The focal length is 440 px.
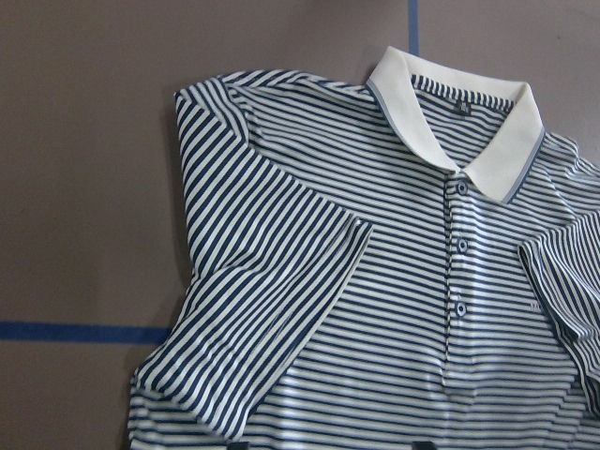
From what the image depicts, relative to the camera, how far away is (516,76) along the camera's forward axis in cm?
41.3

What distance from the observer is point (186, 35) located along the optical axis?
29.6 cm

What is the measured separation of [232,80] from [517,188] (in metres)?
0.25

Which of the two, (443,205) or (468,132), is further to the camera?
(468,132)

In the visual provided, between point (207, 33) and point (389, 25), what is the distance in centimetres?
15.7

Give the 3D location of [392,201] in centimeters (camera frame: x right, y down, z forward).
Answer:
(6.8, -2.0, 32.3)

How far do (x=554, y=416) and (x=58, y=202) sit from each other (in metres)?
0.38

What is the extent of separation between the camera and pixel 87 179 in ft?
0.83

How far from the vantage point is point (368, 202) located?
0.32 meters

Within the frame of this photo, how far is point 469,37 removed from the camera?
1.314 ft

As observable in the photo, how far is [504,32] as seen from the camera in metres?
0.42

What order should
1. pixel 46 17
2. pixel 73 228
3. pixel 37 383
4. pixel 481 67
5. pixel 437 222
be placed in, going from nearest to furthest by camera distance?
pixel 37 383
pixel 73 228
pixel 46 17
pixel 437 222
pixel 481 67

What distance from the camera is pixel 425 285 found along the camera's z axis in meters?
0.32

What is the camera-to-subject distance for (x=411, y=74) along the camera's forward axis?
13.76 inches

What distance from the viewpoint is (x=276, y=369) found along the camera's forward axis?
259 mm

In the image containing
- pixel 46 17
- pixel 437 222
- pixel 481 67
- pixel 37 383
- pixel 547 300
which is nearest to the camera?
pixel 37 383

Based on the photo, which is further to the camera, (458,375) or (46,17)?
(458,375)

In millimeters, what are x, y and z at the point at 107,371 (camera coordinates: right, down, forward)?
(-104, 78, 235)

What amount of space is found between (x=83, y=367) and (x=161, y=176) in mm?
116

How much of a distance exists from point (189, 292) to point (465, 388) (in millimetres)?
204

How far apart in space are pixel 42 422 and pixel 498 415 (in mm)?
291

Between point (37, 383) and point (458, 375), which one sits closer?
point (37, 383)

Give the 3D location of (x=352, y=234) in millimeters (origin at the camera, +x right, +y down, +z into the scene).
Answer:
(35, 5, 298)
